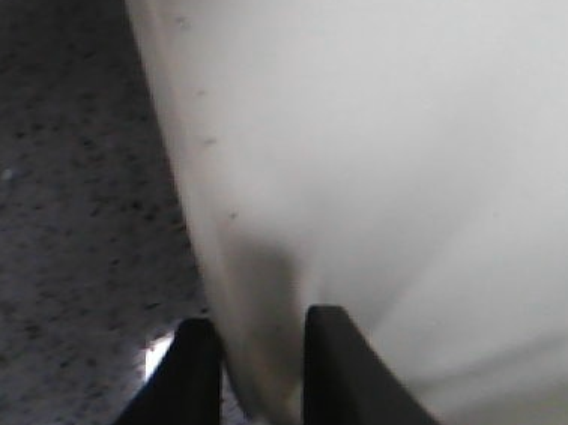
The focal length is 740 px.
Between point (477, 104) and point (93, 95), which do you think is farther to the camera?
point (93, 95)

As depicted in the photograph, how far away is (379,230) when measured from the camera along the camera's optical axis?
0.132 metres

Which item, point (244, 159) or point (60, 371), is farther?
point (60, 371)

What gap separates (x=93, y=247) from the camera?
0.198m

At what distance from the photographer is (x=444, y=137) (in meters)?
0.134

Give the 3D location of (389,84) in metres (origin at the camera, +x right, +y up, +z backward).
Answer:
(0.019, 0.023, -0.132)

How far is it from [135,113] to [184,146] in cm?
7.7

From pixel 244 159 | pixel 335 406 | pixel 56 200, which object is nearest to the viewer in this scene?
pixel 335 406

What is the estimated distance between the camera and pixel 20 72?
0.624 ft

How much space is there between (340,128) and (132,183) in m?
0.085

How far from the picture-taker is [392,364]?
13.4 cm

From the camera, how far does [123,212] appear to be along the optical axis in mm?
199

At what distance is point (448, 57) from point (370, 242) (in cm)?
3.6

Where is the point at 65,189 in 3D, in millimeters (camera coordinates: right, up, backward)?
(-58, 6, -195)

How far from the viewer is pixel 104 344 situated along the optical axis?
200mm

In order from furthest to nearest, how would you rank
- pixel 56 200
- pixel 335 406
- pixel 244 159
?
1. pixel 56 200
2. pixel 244 159
3. pixel 335 406

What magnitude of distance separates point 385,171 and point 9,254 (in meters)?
0.110

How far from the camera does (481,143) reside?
0.136m

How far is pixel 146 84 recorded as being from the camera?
19.7cm

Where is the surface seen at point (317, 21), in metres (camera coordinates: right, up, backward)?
(0.006, 0.034, -0.129)

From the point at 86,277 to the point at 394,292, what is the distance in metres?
0.097

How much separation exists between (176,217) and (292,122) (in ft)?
0.266
